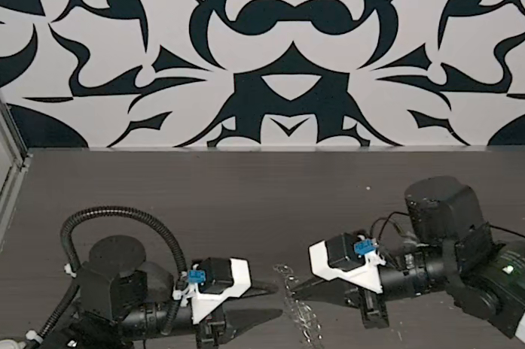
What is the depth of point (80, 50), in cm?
108.4
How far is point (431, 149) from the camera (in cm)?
125.2
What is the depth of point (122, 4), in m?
1.010
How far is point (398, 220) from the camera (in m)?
0.616
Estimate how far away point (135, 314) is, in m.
0.618
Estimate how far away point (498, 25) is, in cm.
104.9
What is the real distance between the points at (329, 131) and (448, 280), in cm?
71.0
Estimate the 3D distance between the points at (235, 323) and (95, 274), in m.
0.163
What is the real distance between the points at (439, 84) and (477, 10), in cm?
17.2
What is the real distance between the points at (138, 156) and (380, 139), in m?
0.530
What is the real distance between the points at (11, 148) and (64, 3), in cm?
37.7
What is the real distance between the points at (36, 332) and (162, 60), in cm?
65.9
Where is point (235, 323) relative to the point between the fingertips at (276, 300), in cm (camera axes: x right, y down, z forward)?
-4.7, 1.7, -5.4
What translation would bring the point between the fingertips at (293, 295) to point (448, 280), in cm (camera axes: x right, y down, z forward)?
14.8, -3.0, -10.5
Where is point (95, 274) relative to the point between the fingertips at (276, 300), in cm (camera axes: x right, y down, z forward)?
-18.0, -4.6, -12.5
